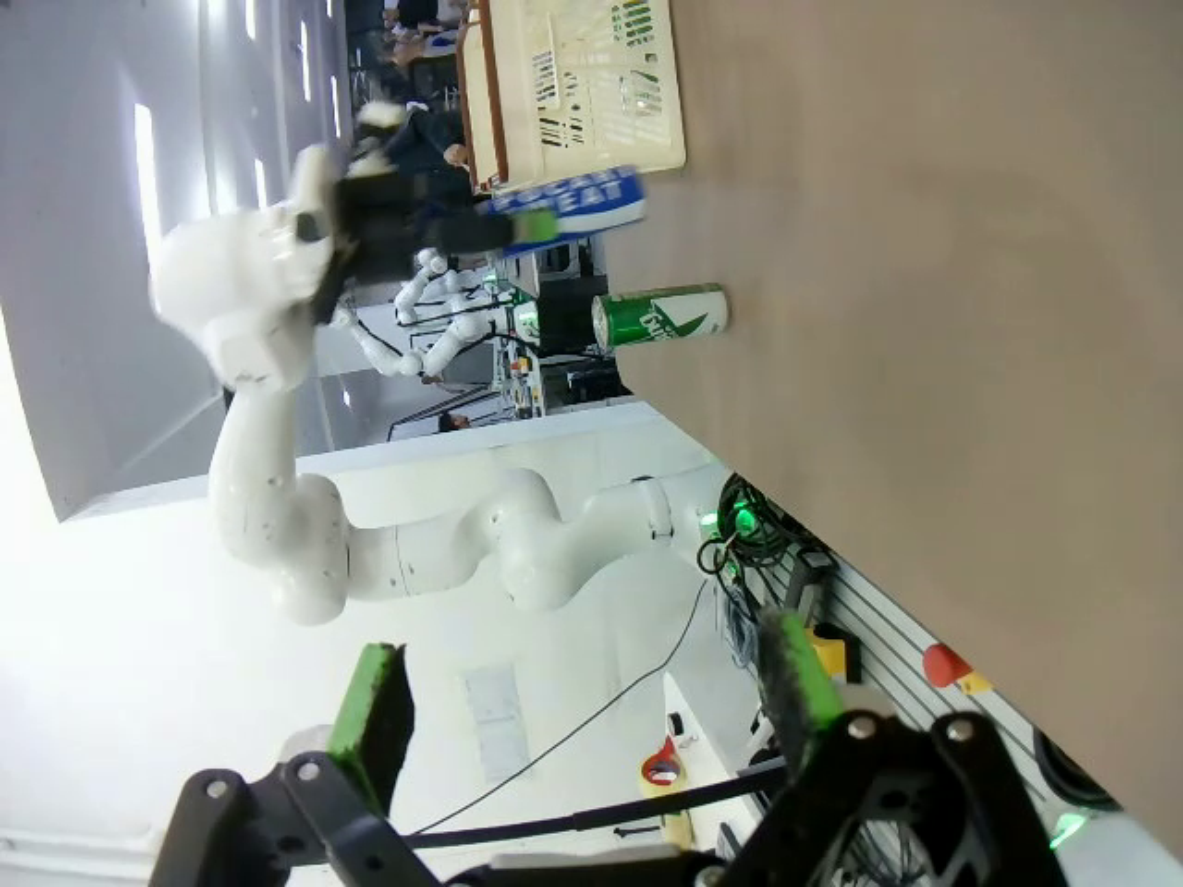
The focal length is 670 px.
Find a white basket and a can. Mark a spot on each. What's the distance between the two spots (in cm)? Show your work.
White basket: pixel (577, 87), depth ≈ 62.0 cm
Can: pixel (679, 313), depth ≈ 64.2 cm
Difference in the image plane ≈ 26.2 cm
Depth difference = 64.2 - 62.0 = 2.2 cm
Distance = sqrt(difference in the image plane^2 + depth difference^2) = sqrt(26.2^2 + 2.2^2) = 26.3 cm
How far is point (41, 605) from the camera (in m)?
1.723
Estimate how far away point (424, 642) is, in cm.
207.6
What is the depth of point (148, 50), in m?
2.335
